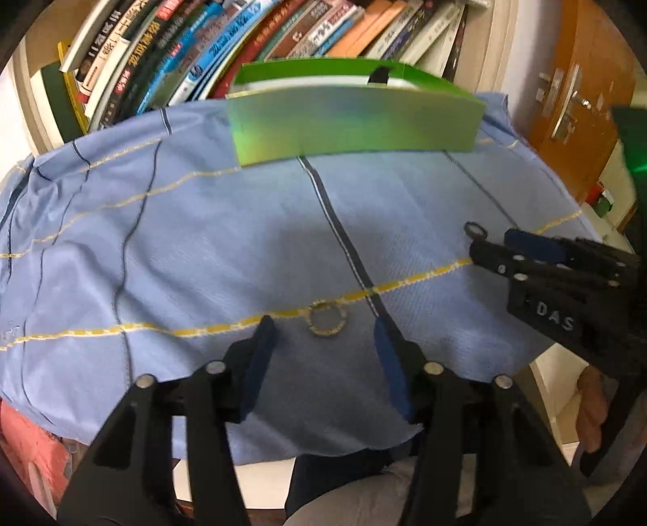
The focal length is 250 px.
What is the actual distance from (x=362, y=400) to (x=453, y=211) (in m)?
0.165

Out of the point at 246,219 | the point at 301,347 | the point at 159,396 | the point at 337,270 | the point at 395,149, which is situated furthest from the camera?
the point at 395,149

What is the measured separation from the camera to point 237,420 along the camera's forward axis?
2.46 inches

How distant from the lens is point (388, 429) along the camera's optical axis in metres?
0.097

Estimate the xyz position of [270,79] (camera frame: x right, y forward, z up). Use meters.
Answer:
(-0.082, 0.305, 0.274)

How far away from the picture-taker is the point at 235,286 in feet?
0.471

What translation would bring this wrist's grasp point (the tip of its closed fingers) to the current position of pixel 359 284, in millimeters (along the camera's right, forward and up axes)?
(22, 17, 19)

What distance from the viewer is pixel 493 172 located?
23.3 cm

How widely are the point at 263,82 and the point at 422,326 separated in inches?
15.20

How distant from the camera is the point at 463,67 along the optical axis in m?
0.320

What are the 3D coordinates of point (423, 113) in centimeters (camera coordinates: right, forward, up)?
(10.0, 20.5, 14.5)

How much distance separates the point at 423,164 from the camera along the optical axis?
0.750 ft

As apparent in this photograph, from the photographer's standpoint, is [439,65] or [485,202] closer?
[485,202]

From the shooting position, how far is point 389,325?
10.4 cm

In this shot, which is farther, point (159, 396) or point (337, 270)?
point (337, 270)

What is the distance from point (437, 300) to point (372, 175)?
0.124 meters

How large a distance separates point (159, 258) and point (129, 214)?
0.087 metres

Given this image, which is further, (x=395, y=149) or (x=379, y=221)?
(x=395, y=149)

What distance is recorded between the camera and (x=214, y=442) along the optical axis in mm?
44

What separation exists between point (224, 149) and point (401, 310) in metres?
0.240

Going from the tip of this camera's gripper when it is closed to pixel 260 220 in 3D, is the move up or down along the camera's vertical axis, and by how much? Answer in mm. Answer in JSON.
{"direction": "up", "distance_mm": 61}

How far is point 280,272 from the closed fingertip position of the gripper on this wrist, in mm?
42

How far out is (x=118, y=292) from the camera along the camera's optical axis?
127mm

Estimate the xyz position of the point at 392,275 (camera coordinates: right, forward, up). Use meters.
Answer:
(0.043, 0.152, -0.012)

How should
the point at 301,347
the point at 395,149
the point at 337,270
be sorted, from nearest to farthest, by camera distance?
1. the point at 301,347
2. the point at 337,270
3. the point at 395,149

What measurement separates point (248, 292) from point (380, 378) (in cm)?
8.8

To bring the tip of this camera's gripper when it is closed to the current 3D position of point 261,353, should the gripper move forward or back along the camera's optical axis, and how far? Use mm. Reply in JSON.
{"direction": "back", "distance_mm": 36}
